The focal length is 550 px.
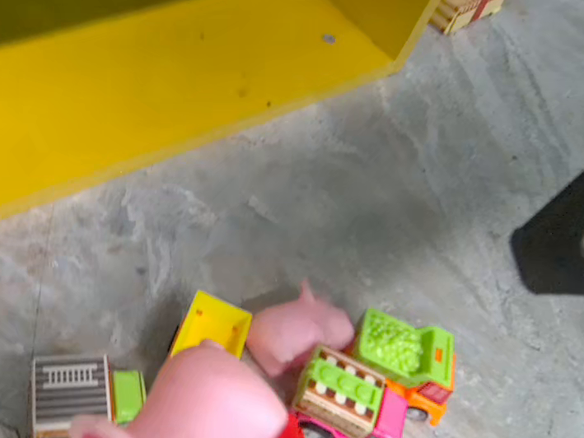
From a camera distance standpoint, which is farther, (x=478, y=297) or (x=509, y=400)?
(x=478, y=297)

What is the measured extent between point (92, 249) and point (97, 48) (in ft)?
0.424

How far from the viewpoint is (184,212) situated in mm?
296

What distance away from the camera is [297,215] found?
12.62 inches

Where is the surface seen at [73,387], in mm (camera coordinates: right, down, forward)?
(-80, 58, 190)

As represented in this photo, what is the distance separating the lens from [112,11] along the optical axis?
348 mm

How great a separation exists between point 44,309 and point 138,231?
2.49 inches

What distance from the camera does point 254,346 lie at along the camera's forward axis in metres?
0.245

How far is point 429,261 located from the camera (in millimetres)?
332

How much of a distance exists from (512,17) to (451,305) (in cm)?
28.1

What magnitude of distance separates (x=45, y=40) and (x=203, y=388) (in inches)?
11.12

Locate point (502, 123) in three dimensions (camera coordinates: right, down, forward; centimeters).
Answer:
(13.2, -5.9, 42.2)

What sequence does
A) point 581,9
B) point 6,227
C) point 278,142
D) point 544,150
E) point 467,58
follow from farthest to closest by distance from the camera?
point 581,9 > point 467,58 > point 544,150 > point 278,142 > point 6,227

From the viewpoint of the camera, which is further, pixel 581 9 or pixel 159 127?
pixel 581 9

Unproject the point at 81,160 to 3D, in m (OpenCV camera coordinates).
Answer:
(-0.112, -0.029, 0.278)

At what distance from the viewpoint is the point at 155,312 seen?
0.259m

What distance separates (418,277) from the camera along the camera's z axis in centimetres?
32.4

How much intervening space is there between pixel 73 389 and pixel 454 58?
0.364 meters

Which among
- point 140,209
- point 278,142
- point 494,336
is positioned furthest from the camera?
point 278,142

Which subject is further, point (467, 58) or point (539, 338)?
point (467, 58)

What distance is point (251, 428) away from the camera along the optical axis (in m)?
0.102

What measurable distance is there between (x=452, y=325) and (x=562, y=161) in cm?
16.1

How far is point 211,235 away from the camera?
0.294m
